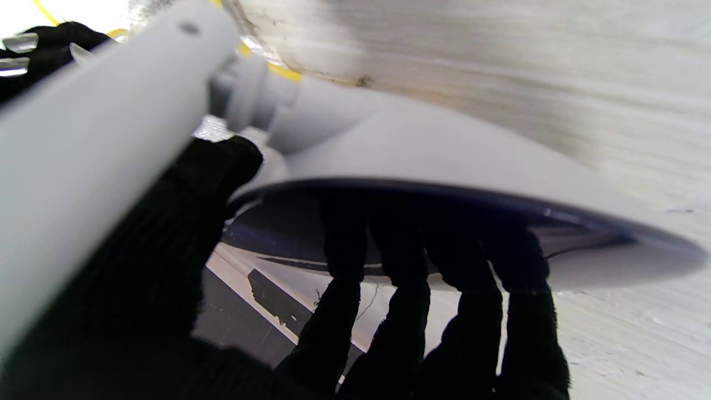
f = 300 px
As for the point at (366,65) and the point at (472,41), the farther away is the point at (366,65).
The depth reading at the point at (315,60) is 134 millimetres.
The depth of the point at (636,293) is 126 millimetres.
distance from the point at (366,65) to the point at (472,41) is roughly 42 millimetres
